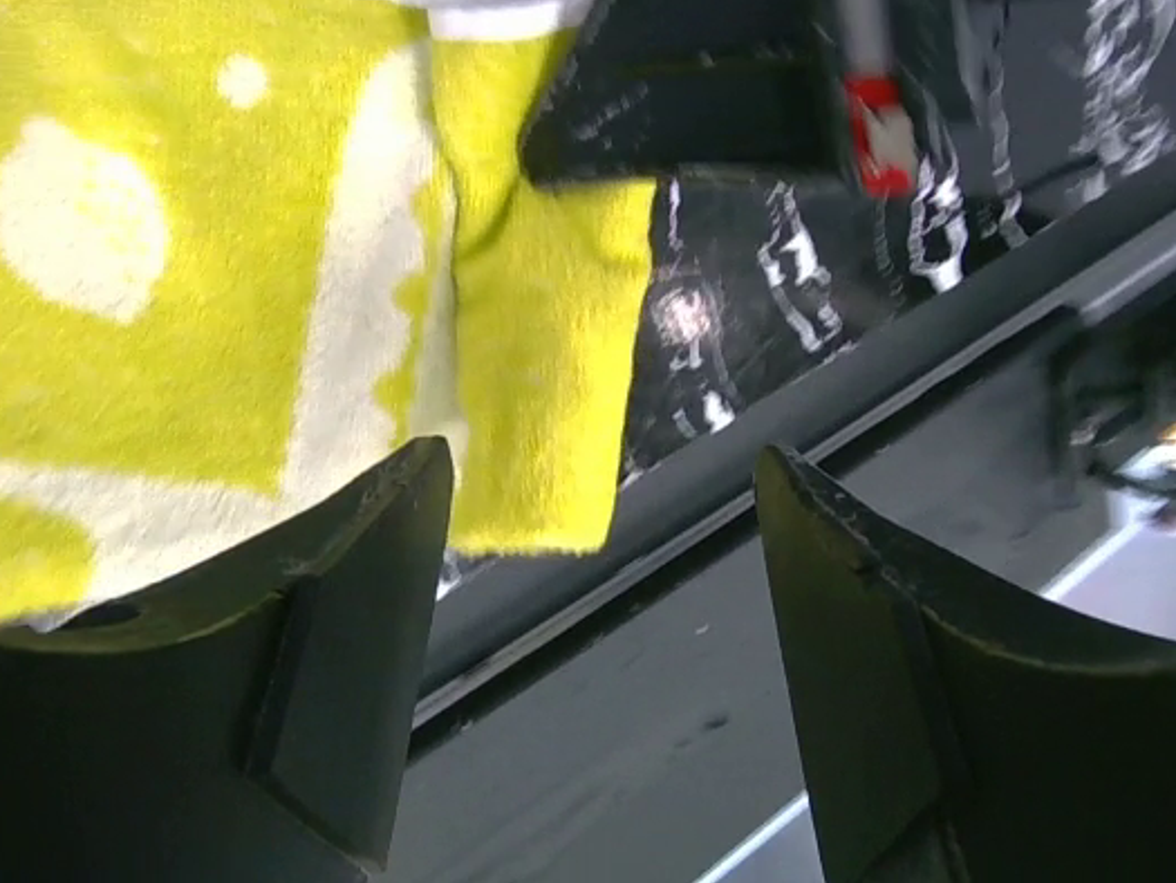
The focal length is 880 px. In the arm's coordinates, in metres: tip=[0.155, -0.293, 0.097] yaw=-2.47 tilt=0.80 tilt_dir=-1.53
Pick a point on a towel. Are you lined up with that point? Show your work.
Towel: pixel (225, 243)
Where the gripper would land if lowered straight down: (449, 371)
Error right in the image ≈ -0.046 m
Error up in the image ≈ 0.032 m
Image right, in the arm's axes = (cos(yaw), sin(yaw)) = (cos(-2.47), sin(-2.47)) = (-0.783, -0.622)
Image up, in the arm's axes = (-sin(yaw), cos(yaw)) = (0.622, -0.783)
Move = error right * image right + error up * image up = -0.046 * (-0.783, -0.622) + 0.032 * (0.622, -0.783) = (0.056, 0.004) m
Target = tip + move = (0.155, -0.293) + (0.056, 0.004) = (0.211, -0.289) m
Length of the move = sqrt(0.056^2 + 0.004^2) = 0.056 m
Lined up (within 0.02 m)? 0.056 >= 0.02, so no
